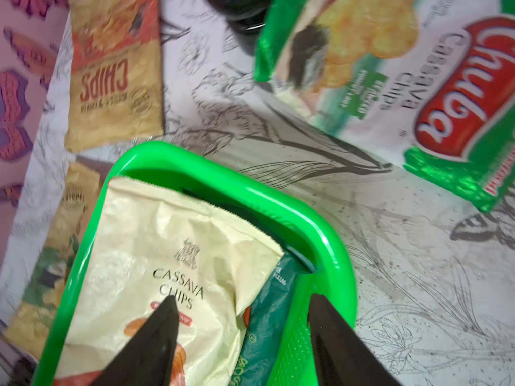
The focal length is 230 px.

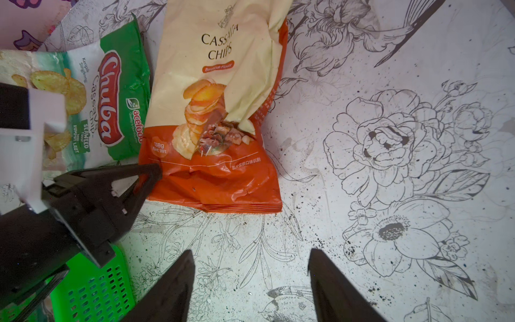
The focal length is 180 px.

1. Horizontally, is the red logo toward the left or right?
Left.
